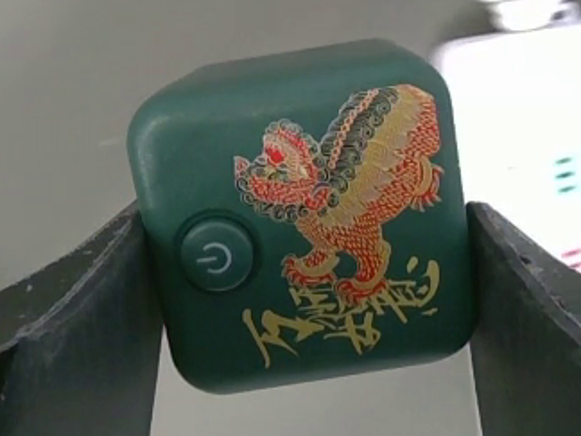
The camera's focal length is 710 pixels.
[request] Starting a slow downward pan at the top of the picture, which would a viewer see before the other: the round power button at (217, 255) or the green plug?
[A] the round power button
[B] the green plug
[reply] [B]
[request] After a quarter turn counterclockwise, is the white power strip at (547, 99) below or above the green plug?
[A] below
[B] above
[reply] [B]
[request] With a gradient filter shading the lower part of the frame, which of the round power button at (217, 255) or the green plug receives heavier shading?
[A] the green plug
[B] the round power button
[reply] [B]
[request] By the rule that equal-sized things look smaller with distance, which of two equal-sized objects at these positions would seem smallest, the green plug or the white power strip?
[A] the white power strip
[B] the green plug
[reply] [A]
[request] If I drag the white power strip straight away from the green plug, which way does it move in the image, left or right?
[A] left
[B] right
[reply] [B]
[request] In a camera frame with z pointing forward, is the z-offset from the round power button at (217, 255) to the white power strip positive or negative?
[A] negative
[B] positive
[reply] [B]
